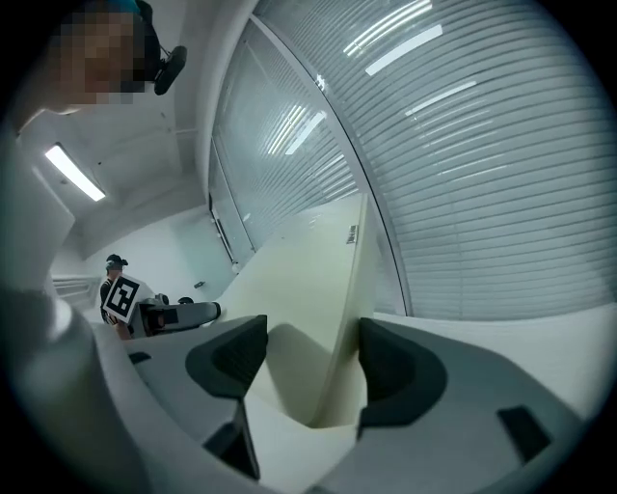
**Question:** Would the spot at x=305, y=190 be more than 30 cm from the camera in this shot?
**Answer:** Yes.

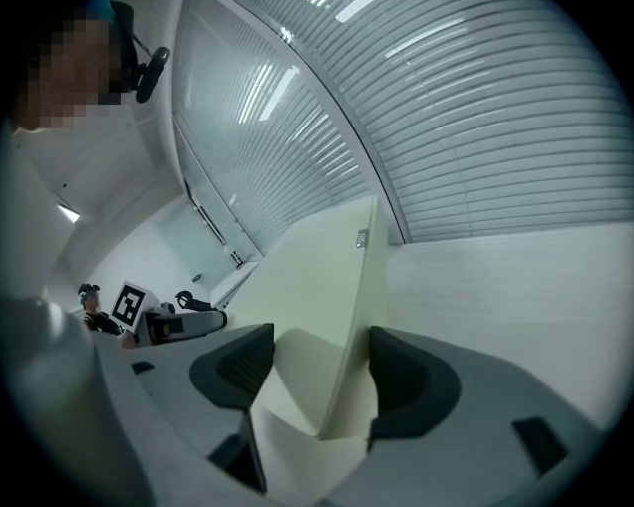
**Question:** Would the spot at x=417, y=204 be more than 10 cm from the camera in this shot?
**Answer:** Yes.

